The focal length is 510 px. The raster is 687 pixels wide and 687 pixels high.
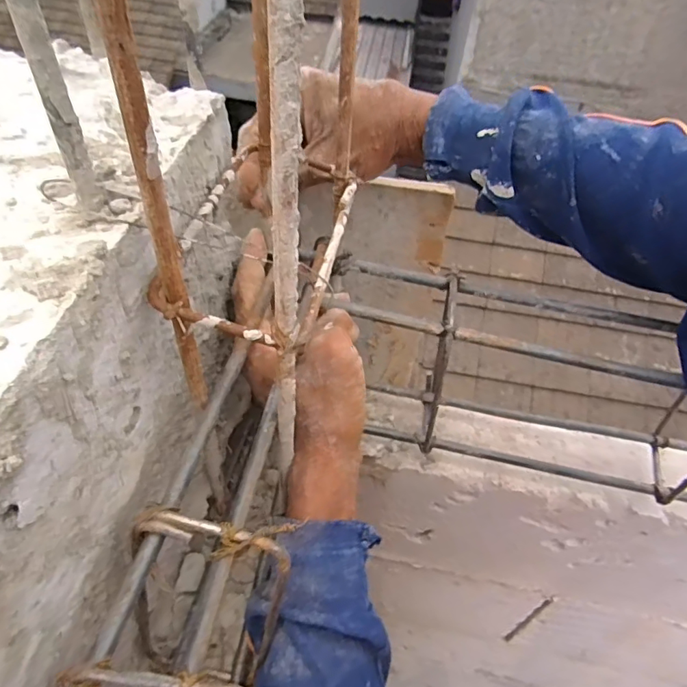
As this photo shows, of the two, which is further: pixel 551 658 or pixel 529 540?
pixel 551 658

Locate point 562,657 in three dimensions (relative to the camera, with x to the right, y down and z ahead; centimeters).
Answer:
(30.3, 43.5, 70.6)

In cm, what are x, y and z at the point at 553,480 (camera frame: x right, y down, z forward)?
(17.6, 11.4, 42.6)

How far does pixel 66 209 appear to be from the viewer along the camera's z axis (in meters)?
0.20

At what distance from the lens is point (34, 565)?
168 millimetres

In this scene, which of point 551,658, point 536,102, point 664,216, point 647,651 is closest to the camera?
point 664,216

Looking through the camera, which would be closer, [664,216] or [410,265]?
[664,216]

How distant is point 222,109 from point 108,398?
0.16m

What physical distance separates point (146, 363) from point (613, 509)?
1.268ft

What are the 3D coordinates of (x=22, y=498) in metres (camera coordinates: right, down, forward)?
(-0.098, 0.047, 0.155)

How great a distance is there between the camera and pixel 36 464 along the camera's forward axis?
15.9 cm

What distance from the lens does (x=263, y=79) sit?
0.27 meters

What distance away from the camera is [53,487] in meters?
0.17

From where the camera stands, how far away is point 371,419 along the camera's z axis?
0.46 meters

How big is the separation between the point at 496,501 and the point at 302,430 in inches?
9.40

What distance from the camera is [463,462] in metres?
0.43

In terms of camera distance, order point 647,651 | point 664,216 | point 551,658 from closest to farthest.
1. point 664,216
2. point 647,651
3. point 551,658

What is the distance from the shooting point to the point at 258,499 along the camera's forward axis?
1.262ft

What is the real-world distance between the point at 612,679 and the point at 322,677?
27.34 inches

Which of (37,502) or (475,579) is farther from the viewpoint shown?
(475,579)

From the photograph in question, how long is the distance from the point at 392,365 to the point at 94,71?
37.9cm

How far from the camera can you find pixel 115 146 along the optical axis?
0.710ft

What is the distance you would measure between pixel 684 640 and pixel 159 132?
28.86 inches
